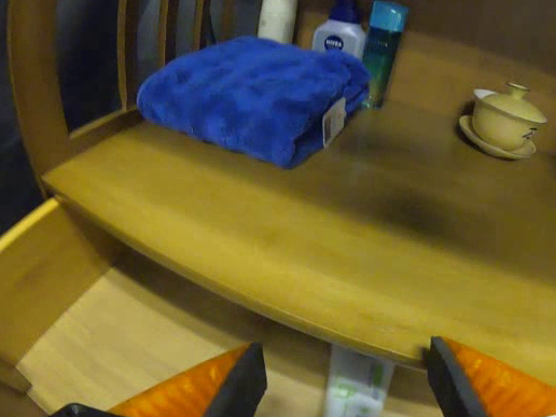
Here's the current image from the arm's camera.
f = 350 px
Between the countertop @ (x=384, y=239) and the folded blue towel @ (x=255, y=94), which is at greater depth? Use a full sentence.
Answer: Measured from the camera, the farther of the countertop @ (x=384, y=239) and the folded blue towel @ (x=255, y=94) is the folded blue towel.
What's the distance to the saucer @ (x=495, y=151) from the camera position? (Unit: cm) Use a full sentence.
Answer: The camera sees the saucer @ (x=495, y=151) at a depth of 29.9 cm.
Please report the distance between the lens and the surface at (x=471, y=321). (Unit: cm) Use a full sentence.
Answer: Along the camera's viewing axis, the surface at (x=471, y=321) is 15.6 cm out.
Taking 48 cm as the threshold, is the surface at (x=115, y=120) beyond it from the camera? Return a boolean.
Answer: false
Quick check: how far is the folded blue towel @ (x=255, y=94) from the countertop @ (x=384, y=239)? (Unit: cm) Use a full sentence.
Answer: distance from the folded blue towel @ (x=255, y=94) to the countertop @ (x=384, y=239) is roughly 15.6 cm
